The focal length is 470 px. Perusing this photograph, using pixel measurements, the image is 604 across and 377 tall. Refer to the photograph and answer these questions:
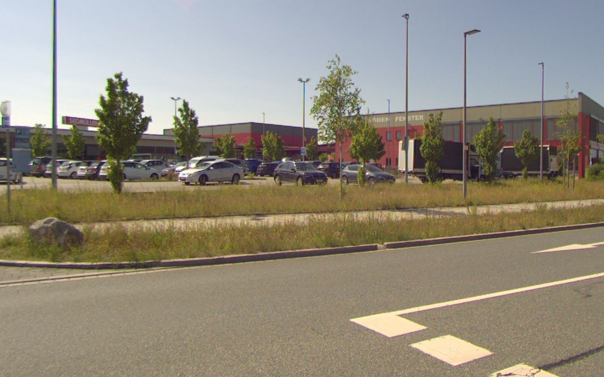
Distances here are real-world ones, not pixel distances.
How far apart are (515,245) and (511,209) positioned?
7295 mm

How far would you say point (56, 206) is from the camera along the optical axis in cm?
1236

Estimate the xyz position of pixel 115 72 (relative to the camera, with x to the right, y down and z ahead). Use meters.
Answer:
(-7.75, -4.64, 19.59)

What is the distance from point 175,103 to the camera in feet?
119

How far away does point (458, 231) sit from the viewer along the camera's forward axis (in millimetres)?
11013

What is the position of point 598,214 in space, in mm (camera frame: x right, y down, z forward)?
(9588, 800, 14907)

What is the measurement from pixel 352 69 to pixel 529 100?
214 ft

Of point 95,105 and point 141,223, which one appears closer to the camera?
point 141,223

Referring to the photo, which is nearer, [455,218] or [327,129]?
[455,218]

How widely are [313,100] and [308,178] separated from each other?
8917 mm

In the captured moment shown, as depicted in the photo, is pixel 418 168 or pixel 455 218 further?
pixel 418 168

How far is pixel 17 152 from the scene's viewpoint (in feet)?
68.7

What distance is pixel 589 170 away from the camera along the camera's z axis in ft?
191

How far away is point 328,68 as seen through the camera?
17793 mm

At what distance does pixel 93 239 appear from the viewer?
9.20 metres

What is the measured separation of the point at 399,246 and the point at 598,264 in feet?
11.3

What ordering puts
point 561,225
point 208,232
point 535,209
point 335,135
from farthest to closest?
1. point 335,135
2. point 535,209
3. point 561,225
4. point 208,232

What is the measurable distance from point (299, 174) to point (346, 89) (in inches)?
404

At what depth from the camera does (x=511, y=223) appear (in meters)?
12.6

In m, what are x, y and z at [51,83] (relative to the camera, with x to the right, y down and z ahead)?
(-10.01, -4.06, 19.03)

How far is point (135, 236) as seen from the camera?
827cm

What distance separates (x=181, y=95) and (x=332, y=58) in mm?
21017

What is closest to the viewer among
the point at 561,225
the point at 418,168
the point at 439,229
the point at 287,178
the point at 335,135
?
the point at 439,229
